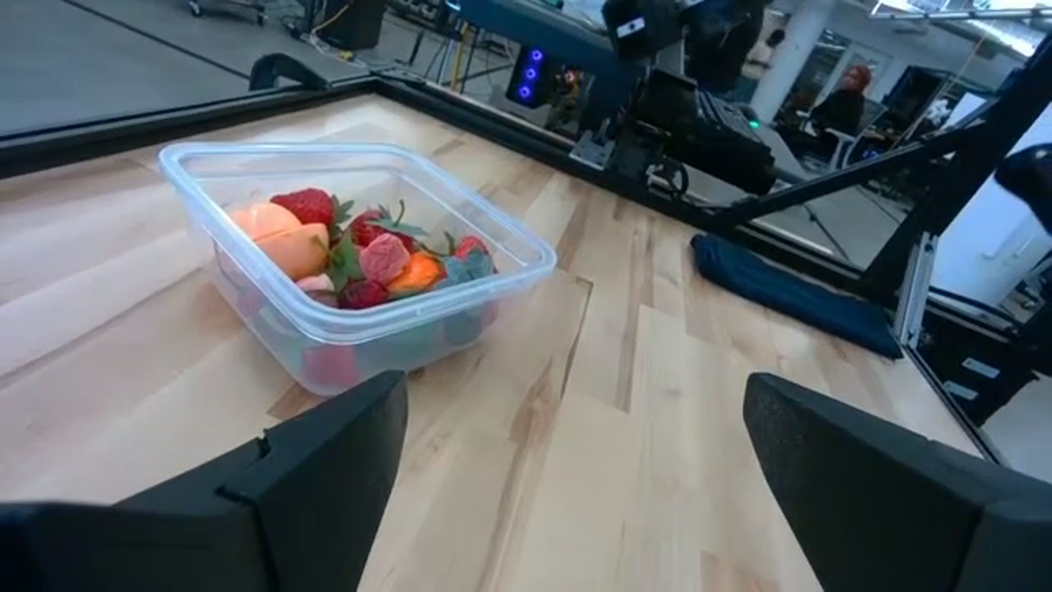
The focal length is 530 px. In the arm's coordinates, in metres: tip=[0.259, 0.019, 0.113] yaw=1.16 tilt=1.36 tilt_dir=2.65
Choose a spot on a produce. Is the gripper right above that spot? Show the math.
Produce: at (365, 260)
Going straight down, the gripper lands: below the image
Error right in the image ≈ -0.076 m
Error up in the image ≈ 0.193 m
Image right, in the arm's axes = (cos(yaw), sin(yaw)) = (cos(1.16), sin(1.16)) = (0.399, 0.917)
Image up, in the arm's axes = (-sin(yaw), cos(yaw)) = (-0.917, 0.399)
Move = error right × image right + error up × image up = -0.076 × (0.399, 0.917) + 0.193 × (-0.917, 0.399) = (-0.207, 0.007) m
New position = tip + move = (0.259, 0.019) + (-0.207, 0.007) = (0.052, 0.026) m
Length of the move = √((-0.207)² + 0.007²) = 0.207 m
Lined up (within 0.02 m)? 0.207 ≥ 0.02, so no
